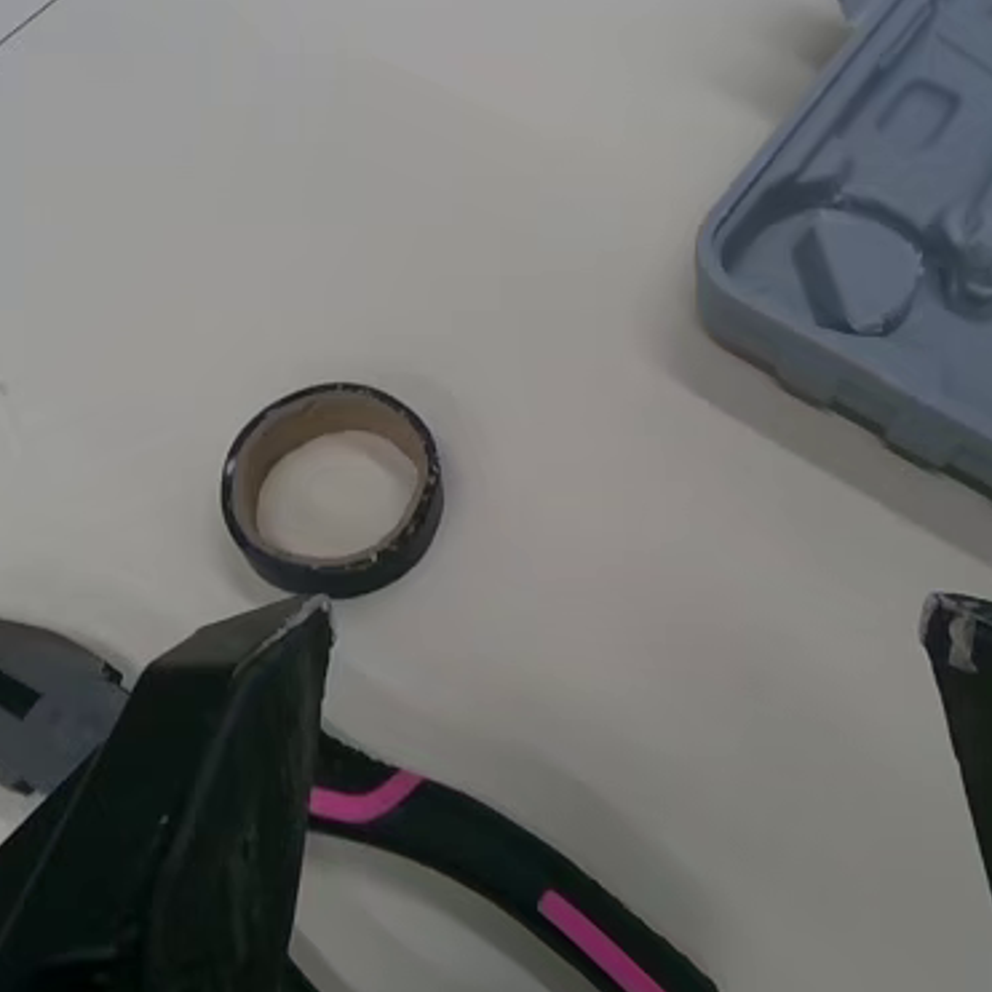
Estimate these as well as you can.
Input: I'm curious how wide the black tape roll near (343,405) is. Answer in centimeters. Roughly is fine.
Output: Looks like 4 cm.
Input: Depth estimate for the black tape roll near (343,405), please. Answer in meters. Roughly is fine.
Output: Depth: 0.21 m.
